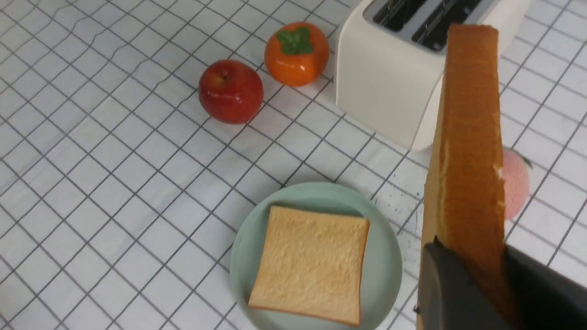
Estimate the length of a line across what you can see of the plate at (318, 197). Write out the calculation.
True span ≈ 19.3 cm
Opposite edges: (231, 256), (400, 256)
Span in pixels = 400 - 231 = 169 px
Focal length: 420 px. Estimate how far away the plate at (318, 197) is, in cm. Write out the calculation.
Distance from the camera = focal length · true span / span in pixels = 420 · 19.3 / 169 = 48.0 cm
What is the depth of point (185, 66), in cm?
63.5
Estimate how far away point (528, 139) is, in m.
0.510
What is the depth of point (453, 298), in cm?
8.4
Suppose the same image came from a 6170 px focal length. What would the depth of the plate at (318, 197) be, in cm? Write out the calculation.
Distance from the camera = focal length · true span / span in pixels = 6170 · 19.3 / 169 = 704.6 cm
